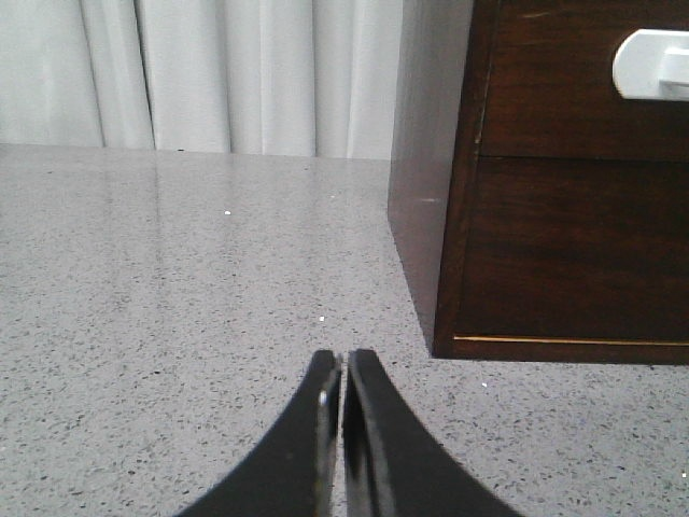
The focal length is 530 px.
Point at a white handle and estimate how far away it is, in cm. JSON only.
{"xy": [651, 65], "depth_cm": 24.0}
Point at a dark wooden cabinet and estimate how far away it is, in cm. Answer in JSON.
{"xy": [425, 194], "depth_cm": 32.5}
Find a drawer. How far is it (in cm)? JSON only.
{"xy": [587, 81], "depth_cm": 24.7}
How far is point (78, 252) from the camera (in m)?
0.417
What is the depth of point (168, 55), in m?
0.700
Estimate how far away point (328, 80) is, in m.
0.722
